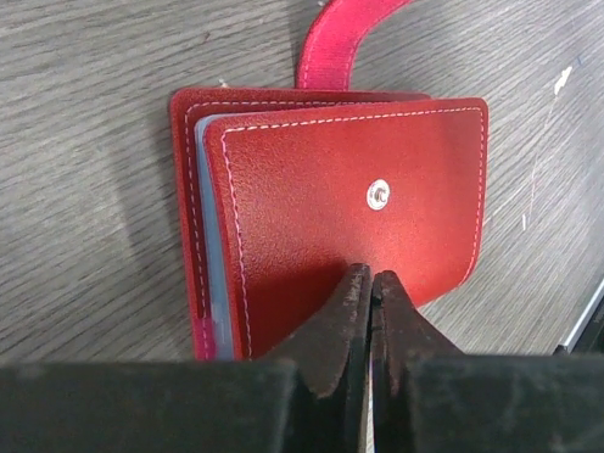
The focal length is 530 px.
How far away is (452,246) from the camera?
176mm

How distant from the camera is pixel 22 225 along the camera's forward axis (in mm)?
115

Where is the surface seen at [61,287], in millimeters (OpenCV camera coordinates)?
(-51, 13, 121)

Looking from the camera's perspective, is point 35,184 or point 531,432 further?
point 35,184

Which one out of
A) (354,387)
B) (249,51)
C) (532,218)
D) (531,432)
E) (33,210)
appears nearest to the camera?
(531,432)

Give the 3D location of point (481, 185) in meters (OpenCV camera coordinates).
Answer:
(0.063, -0.014, 0.178)

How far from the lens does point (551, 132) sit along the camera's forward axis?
0.909 ft

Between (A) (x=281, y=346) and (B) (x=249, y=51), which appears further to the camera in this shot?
(B) (x=249, y=51)

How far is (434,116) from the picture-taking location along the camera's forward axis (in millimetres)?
157

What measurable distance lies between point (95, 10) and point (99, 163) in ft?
0.109

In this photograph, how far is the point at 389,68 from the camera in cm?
18.4

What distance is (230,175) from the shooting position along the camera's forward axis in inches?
4.69

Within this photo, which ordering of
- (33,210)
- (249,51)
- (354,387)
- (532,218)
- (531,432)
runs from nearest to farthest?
(531,432), (354,387), (33,210), (249,51), (532,218)

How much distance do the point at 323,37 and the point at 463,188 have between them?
67 mm

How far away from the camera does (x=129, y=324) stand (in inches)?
5.16

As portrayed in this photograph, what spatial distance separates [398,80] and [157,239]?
0.105m

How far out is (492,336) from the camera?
24.9 centimetres

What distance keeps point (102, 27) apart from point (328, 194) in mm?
63

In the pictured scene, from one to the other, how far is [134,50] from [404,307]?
84 mm

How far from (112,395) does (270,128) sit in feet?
0.311

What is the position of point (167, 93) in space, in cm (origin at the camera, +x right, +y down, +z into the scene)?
(-3.2, -3.2, 13.2)

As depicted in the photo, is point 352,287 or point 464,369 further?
point 352,287

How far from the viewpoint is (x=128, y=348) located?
5.17 inches
